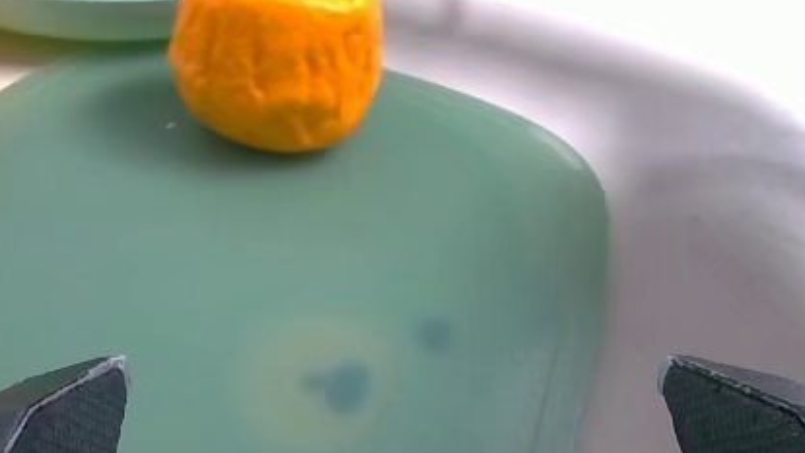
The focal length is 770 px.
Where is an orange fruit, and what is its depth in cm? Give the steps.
Location: (275, 47)
Edges: (172, 37), (382, 50)
Span in pixels = sqrt((382 - 172)**2 + (50 - 37)**2) = 210 px
Real span ~ 6.6 cm
Depth = focal length * real span / span in pixels = 770 * 6.6 / 210 = 24.2 cm
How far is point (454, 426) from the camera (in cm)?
18.0
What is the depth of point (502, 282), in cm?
21.9
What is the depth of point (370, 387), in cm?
18.7
